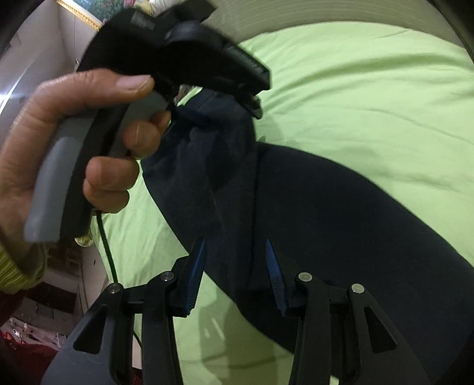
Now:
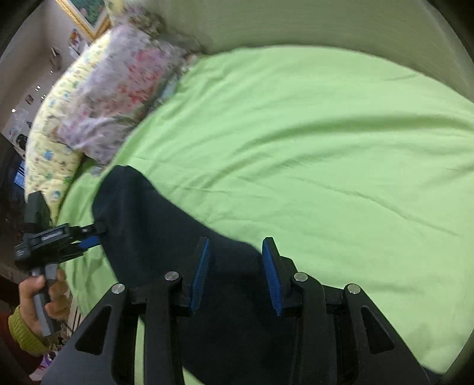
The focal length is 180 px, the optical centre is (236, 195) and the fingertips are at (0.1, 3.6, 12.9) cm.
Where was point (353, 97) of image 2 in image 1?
[355, 51]
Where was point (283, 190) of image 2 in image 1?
[310, 113]
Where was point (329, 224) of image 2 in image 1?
[353, 129]
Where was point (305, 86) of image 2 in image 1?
[316, 50]
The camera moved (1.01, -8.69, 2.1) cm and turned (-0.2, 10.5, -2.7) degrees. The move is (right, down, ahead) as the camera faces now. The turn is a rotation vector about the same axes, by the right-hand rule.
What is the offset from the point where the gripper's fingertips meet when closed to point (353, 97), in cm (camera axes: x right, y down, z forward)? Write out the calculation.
In image 1: (355, 51)
Lens distortion: too large to triangulate
Depth ≈ 17.2 cm
Right of the camera ≈ 15.3 cm
Down from the camera ≈ -12.7 cm
Offset = (right, down, depth) - fingertips = (15.3, -12.7, 17.2) - (0.1, 3.6, 12.9) = (15.2, -16.3, 4.3) cm
Is that point where the fingertips would close? no
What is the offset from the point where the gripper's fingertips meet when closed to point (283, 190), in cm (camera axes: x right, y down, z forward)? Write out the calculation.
In image 1: (310, 113)
Lens distortion: too large to triangulate
Depth ≈ 17.3 cm
Right of the camera = (x - centre x) × depth / focal length = (283 - 236) × 17.3 / 180 = 4.5 cm
Down from the camera = (y - centre y) × depth / focal length = (190 - 195) × 17.3 / 180 = -0.5 cm
Offset = (right, down, depth) - fingertips = (4.5, -0.5, 17.3) - (0.1, 3.6, 12.9) = (4.4, -4.1, 4.4) cm
Is that point where the fingertips would close? no
